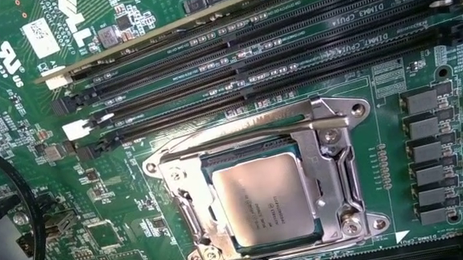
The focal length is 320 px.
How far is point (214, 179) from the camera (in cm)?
14.1
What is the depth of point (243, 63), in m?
0.121
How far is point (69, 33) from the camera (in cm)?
12.8
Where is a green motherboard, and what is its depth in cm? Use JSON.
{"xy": [101, 189], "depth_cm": 16.0}
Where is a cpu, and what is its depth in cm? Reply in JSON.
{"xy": [266, 207], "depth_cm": 14.3}
